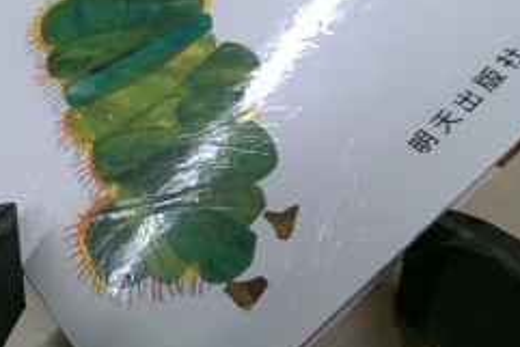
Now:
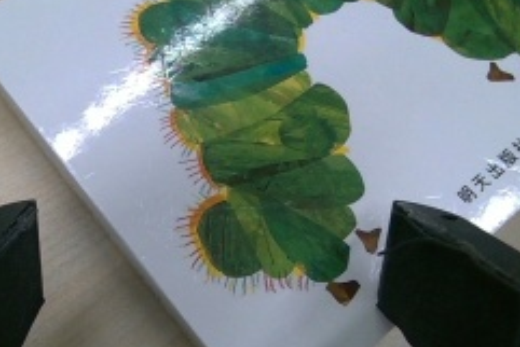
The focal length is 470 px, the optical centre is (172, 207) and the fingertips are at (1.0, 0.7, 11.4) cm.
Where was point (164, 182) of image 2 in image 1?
[54, 191]
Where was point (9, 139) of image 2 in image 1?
out of view
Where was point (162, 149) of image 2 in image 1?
[55, 155]
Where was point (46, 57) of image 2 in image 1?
out of view
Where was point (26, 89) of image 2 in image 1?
out of view
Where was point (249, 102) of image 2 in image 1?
[145, 84]
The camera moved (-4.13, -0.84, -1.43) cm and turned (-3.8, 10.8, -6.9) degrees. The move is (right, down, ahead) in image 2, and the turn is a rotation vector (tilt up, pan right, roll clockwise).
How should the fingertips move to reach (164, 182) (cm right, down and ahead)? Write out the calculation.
Same point in image 1: (54, 191)
Lens distortion: small
Corrected for the turn = (54, 191) rotated by (3.8, -10.8, 6.9) degrees = (-42, 137)
Disparity in x = -42 - 164 = -206 px
Pixels from centre = -42 - 172 = -214 px
Depth = (focal length * move right - pixels from centre * move ahead) / disparity = (470 * (-4.13) - (-214) * (-1.43)) / (-206) = (-1941.1 - 306.02) / (-206) = -2247.12 / (-206) = 10.9 cm
Right of the camera = (x - centre x) * depth / focal length = (164 - 172) * 10.9 / 470 = -0.2 cm
Down from the camera = (y - centre y) * depth / focal length = (182 - 207) * 10.9 / 470 = -0.6 cm
From the fingertips = (right, down, depth) - fingertips = (-0.2, -0.6, 10.9) - (1.0, 0.7, 11.4) = (-1.2, -1.3, -0.5) cm
Would the fingertips close on that exact spot? maybe
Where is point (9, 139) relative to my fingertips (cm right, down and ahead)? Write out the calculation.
Same point in image 1: out of view, so can't triangulate
Depth by eye: about 13.3 cm
Right of the camera = (x - centre x) * depth / focal length = (9 - 172) * 13.3 / 470 = -4.6 cm
Down from the camera = (y - centre y) * depth / focal length = (139 - 207) * 13.3 / 470 = -1.9 cm
From the fingertips = (right, down, depth) - fingertips = (-4.6, -1.9, 13.3) - (1.0, 0.7, 11.4) = (-5.6, -2.6, 1.9) cm
Would the fingertips close on that exact spot? no
